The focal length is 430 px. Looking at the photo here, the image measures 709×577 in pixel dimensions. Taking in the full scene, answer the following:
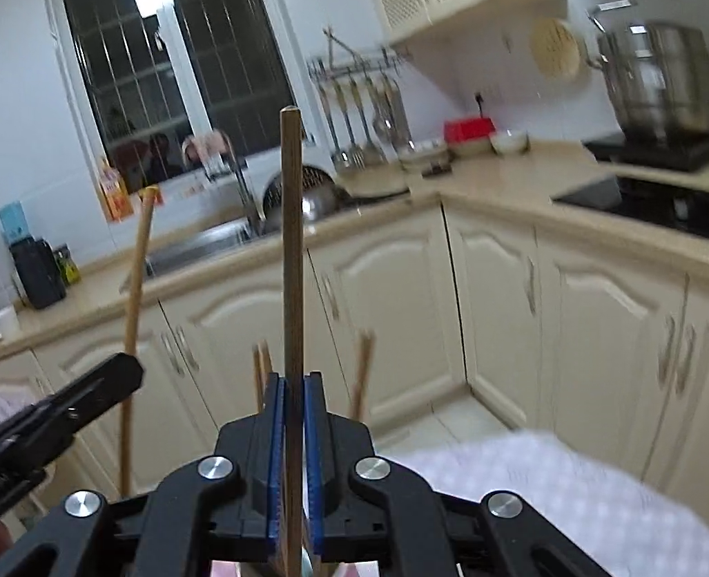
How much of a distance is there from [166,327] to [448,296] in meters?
0.872

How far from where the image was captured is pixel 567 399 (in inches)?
38.01

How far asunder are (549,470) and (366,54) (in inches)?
66.50

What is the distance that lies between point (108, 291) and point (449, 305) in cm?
108.1

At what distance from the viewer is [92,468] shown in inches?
43.81

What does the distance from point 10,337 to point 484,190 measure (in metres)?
1.440

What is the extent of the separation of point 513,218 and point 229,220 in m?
1.079

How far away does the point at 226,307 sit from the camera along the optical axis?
1126 millimetres

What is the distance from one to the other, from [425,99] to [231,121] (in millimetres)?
850

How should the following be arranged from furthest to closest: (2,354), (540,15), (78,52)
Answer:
(78,52), (540,15), (2,354)

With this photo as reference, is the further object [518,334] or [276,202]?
[276,202]

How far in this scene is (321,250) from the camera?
3.856 ft

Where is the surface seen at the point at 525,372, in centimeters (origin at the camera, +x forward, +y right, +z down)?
(113.4, 49.3, 23.8)

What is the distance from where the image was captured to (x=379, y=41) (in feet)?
5.252

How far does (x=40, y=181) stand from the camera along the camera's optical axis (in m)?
1.277

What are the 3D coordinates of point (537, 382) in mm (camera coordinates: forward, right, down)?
(1087, 512, 257)

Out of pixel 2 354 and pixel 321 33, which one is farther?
pixel 321 33

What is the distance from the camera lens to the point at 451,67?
173.6 cm

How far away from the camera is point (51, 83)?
3.912 feet

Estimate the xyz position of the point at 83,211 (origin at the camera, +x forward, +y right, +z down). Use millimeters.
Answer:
(1393, -1038, -298)

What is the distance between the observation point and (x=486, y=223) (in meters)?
1.079

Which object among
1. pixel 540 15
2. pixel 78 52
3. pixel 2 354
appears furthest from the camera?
pixel 78 52
